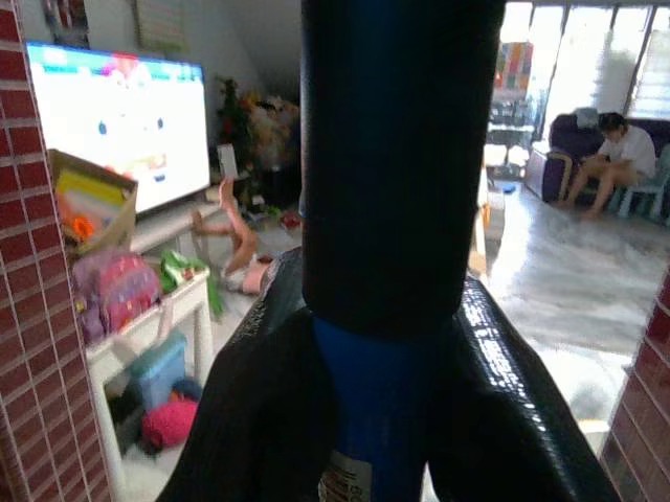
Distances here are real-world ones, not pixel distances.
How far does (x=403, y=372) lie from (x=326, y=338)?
0.01 meters

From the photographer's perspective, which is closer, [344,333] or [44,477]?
[344,333]

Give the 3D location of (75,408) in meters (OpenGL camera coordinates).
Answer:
(-0.474, -0.297, -0.774)

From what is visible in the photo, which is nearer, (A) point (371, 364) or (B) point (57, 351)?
(A) point (371, 364)

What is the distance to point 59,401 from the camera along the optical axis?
737 millimetres

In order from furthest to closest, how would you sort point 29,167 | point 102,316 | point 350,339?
point 102,316 → point 29,167 → point 350,339

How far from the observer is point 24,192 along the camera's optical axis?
641mm

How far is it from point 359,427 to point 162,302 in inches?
42.52

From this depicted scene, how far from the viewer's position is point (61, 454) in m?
0.75

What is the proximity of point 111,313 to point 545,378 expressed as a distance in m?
1.02

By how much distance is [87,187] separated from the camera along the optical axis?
1121 mm

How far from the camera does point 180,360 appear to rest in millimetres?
1264

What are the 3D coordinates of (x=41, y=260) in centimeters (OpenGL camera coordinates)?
(-47.2, -2.4, -68.0)

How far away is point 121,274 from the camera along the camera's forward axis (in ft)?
3.21

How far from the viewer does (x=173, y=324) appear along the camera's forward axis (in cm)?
109.2

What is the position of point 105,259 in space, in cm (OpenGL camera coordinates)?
(-52.3, -3.1, -96.4)

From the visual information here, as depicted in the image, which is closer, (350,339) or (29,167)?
(350,339)

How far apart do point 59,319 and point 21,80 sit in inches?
15.07

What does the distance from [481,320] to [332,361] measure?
2.5cm

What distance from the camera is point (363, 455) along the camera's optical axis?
0.07 meters

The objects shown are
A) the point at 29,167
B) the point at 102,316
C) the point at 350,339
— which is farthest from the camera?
the point at 102,316

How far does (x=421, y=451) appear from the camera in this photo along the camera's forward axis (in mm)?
70

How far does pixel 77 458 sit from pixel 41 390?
181mm
